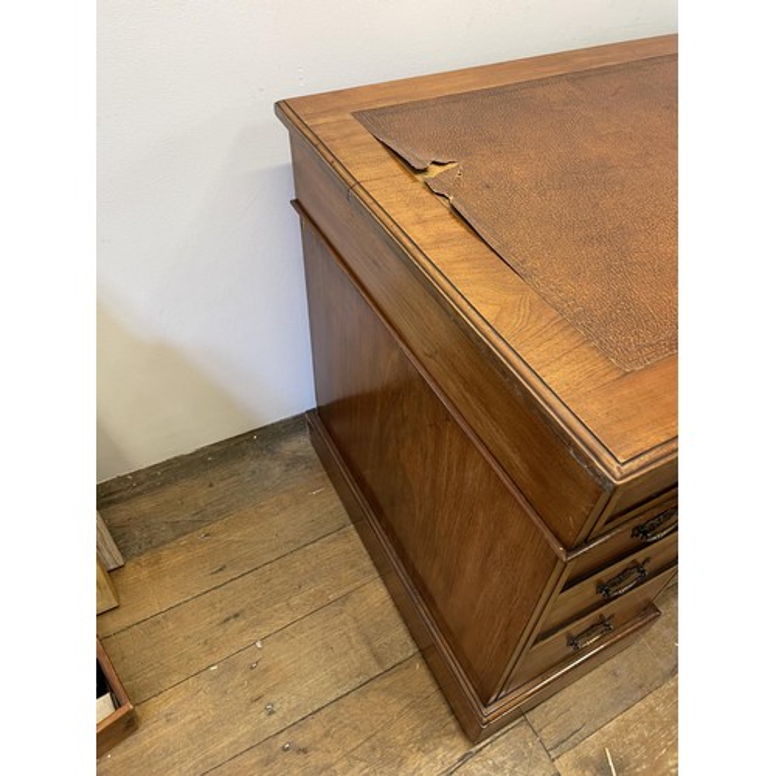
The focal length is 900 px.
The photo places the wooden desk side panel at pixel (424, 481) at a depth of 1.62 metres.
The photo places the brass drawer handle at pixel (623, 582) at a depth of 1.52 metres.
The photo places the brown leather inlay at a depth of 1.40 metres.
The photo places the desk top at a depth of 1.35 metres.
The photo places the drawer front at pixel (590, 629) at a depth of 1.66 metres.
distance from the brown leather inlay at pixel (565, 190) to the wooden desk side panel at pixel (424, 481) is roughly 0.57 metres
